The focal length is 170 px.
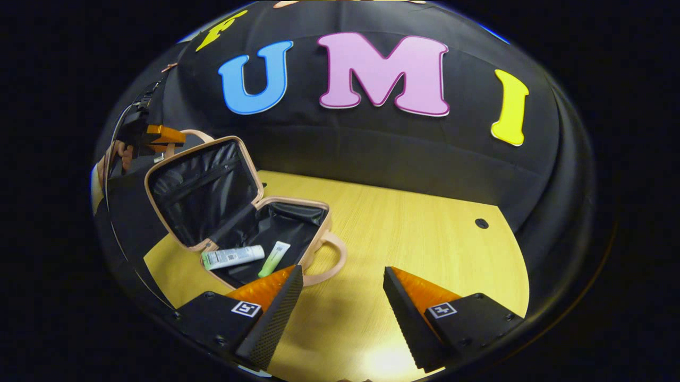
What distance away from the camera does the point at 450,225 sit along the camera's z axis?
0.446 meters

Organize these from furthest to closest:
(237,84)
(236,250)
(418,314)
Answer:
(237,84), (236,250), (418,314)

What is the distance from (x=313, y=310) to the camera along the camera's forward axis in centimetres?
26.0

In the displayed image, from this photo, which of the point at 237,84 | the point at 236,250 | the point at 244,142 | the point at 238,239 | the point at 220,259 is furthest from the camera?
the point at 244,142

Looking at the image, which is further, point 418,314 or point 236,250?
point 236,250

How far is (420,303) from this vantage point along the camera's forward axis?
7.7cm

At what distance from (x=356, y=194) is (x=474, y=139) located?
18.32 inches

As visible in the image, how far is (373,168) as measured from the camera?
1.907 ft

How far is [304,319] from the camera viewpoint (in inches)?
9.42

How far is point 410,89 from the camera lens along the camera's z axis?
1.141 ft

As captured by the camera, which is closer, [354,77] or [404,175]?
[354,77]

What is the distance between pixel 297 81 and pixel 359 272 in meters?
0.626

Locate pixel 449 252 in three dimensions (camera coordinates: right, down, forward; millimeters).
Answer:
(285, 170, 359)

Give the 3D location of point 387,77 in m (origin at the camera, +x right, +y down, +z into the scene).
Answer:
(0.124, -0.362, 0.343)

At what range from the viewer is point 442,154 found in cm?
45.3

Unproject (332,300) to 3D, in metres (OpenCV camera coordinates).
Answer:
(-0.016, 0.236, 0.282)

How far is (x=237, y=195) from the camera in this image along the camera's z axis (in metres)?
0.406

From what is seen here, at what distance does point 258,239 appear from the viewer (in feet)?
1.342

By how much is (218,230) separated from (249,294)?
1.144 ft

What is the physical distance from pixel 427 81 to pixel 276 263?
645mm

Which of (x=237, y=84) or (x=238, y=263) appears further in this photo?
(x=237, y=84)

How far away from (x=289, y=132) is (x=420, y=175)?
19.31 inches

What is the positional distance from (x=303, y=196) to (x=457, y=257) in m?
0.546
